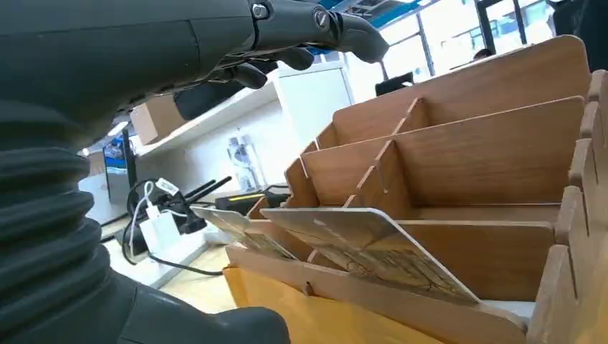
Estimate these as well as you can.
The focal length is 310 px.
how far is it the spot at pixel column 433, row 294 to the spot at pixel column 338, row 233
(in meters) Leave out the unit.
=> 0.038
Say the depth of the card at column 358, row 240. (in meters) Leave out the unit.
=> 0.083
